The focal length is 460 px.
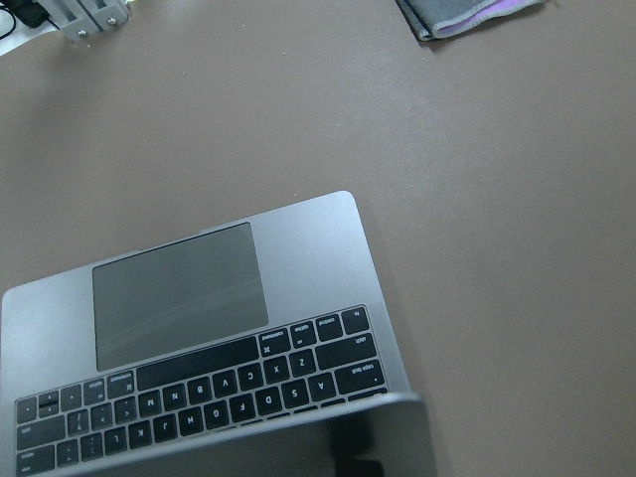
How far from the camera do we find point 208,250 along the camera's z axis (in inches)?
14.20

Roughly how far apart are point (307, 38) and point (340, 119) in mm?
98

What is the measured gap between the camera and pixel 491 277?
0.33m

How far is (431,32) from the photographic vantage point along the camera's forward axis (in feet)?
1.28

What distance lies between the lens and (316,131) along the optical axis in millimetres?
392

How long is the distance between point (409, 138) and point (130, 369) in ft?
0.92

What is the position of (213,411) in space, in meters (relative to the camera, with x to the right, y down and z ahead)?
(-0.073, 0.121, 0.317)

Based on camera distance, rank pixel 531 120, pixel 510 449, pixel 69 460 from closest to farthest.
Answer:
pixel 510 449 < pixel 69 460 < pixel 531 120

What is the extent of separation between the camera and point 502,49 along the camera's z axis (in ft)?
1.27

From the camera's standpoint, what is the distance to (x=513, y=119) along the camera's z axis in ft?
1.19

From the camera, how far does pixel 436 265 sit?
0.33m

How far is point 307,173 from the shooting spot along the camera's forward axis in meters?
0.38

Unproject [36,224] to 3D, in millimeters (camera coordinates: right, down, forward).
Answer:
(-253, -12, 411)

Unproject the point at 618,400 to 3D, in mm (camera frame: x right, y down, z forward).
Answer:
(187, 102, 285)

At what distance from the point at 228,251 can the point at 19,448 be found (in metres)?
0.21

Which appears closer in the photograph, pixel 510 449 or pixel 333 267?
pixel 510 449

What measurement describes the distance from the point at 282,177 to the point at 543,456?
270 mm

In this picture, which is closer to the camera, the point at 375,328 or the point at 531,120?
the point at 375,328

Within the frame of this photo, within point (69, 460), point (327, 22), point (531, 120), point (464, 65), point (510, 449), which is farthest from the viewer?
point (327, 22)

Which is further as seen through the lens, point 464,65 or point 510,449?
point 464,65

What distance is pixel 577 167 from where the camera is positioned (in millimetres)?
341

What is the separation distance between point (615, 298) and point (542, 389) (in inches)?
3.12

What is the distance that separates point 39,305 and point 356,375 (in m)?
0.26
